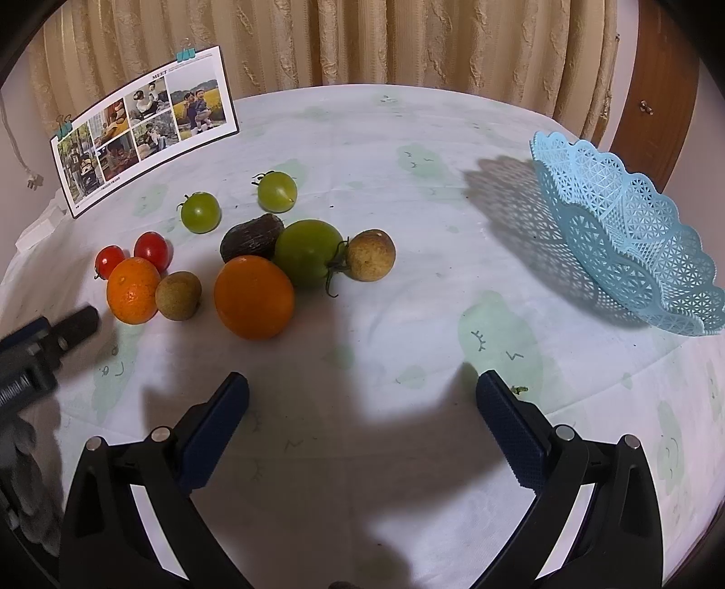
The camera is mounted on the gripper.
<question>What depth does the camera see the spot at (345, 464) at? Give it in cm.</question>
<answer>approx. 10.2 centimeters</answer>
<question>Depth estimate for the spot at (202, 482), please. Give it in cm.</question>
<answer>approx. 6.2 centimeters</answer>
<question>Which has the larger distance to the camera, the spot at (482, 108) or the spot at (459, 89)?</question>
<answer>the spot at (459, 89)</answer>
<question>Determine whether the spot at (231, 281) is located at a distance greater than 8 centimeters from the camera. Answer yes or no.</question>
<answer>yes</answer>
<question>From the camera, how far is the spot at (439, 357)? Give it in cm.</question>
<answer>approx. 12.9 centimeters</answer>
<question>Not the pixel distance, the real one: how far is the spot at (202, 482) from the spot at (185, 263)? Give it in cm.</question>
<answer>approx. 15.1 centimeters</answer>
<question>What's the depth of the spot at (185, 263) in this frame? Give it in cm.</question>
<answer>approx. 16.6 centimeters</answer>
